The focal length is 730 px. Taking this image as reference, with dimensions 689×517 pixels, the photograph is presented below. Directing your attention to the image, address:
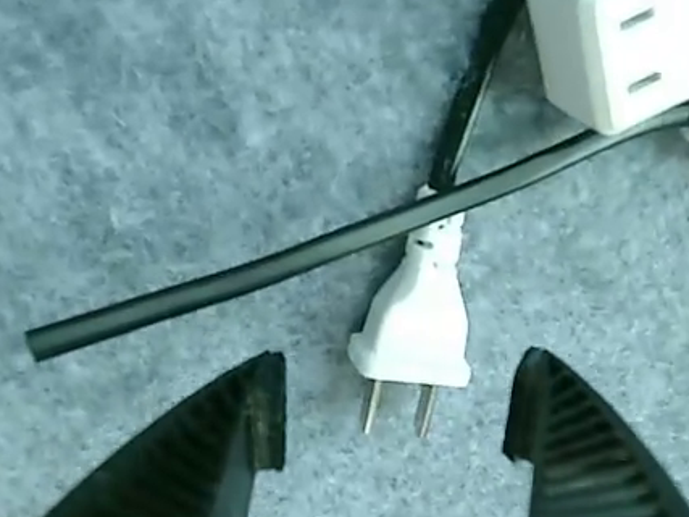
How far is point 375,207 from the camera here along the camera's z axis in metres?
0.146

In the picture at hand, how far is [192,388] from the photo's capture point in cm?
15.2

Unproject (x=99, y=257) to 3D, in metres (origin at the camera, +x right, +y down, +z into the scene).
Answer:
(-0.045, 0.000, 0.135)

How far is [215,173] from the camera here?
0.134 metres

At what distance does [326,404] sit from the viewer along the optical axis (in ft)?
0.533

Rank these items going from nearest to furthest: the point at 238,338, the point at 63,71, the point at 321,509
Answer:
1. the point at 63,71
2. the point at 238,338
3. the point at 321,509

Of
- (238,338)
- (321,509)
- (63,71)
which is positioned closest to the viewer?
(63,71)

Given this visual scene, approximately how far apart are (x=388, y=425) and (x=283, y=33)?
0.299ft

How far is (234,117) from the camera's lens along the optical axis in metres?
0.131

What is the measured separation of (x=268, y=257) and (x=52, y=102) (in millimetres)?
45

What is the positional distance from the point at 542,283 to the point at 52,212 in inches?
4.09

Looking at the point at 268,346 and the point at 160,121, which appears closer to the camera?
the point at 160,121

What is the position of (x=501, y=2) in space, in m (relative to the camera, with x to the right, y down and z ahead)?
(0.030, -0.048, 0.136)

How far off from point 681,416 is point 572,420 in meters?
0.107

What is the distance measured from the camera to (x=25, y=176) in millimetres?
126

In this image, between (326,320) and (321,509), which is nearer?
(326,320)

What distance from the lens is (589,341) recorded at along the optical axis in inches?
6.90

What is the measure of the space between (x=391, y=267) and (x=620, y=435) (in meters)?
0.061

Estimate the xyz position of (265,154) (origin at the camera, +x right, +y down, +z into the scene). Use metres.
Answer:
(-0.015, -0.019, 0.135)

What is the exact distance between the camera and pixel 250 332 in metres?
0.150

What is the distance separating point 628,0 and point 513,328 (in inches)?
3.01

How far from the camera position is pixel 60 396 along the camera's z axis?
0.144m

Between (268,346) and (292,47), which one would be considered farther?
(268,346)
